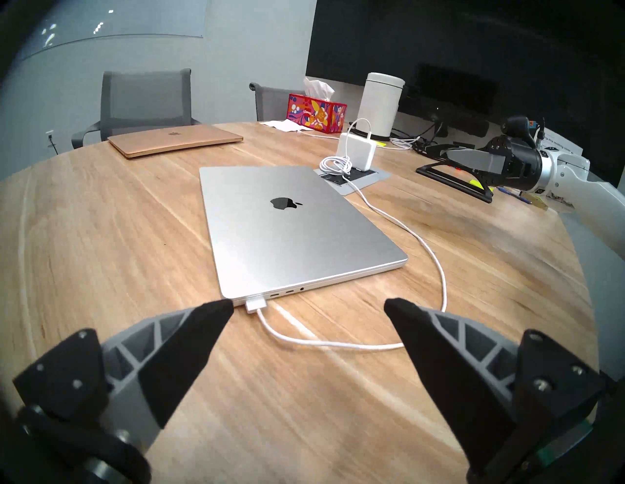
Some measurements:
> Say the depth of the spot at pixel column 193, row 289.
8.6 inches
> How far apart, point to point, are the spot at pixel column 319, row 39 and the spot at pixel column 288, row 452?
62.6 inches
> Depth-wise, the spot at pixel column 362, row 65 or the spot at pixel column 198, row 53: which comes first?
the spot at pixel column 362, row 65
> What is the depth value of the spot at pixel column 184, row 261?
9.7 inches
